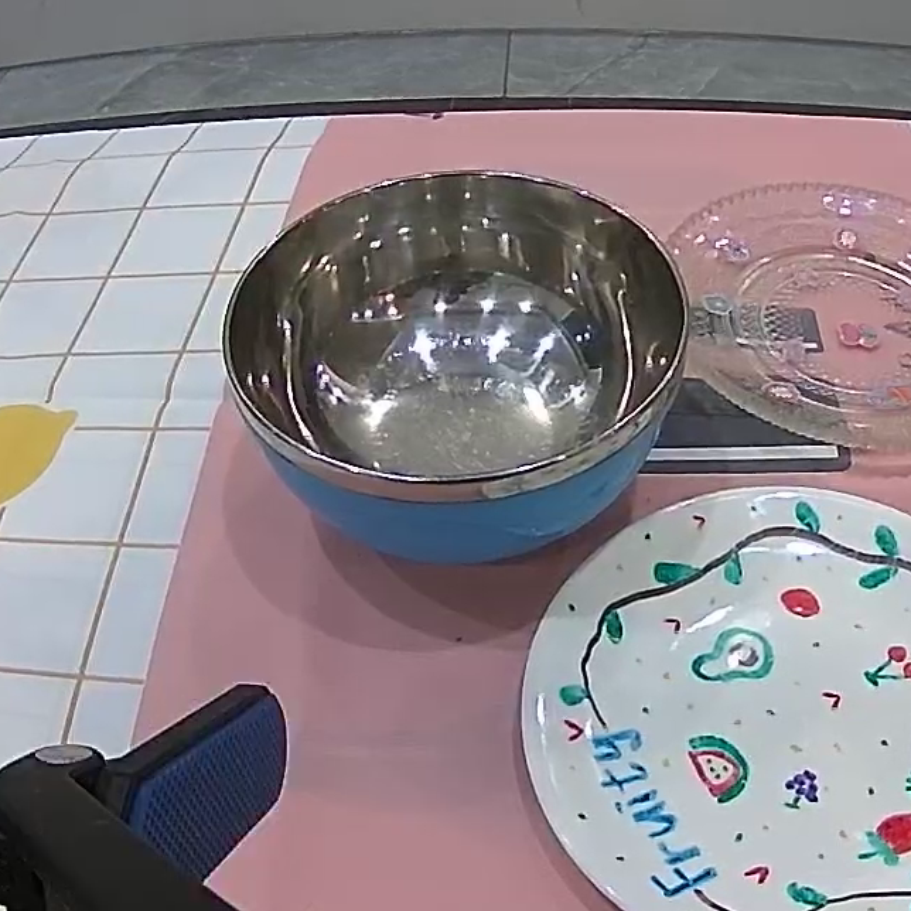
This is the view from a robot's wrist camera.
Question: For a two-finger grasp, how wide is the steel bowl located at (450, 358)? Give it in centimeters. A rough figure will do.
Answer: That'd be about 12 cm.

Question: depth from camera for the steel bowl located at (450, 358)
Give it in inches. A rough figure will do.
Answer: 13 in.

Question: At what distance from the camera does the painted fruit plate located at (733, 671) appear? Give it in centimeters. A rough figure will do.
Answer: It's 29 cm away.

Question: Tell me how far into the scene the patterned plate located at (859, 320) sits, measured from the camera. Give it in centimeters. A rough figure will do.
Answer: It's roughly 40 cm from the lens.

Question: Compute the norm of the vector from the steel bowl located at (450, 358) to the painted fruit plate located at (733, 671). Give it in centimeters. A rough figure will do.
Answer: They're about 13 cm apart.

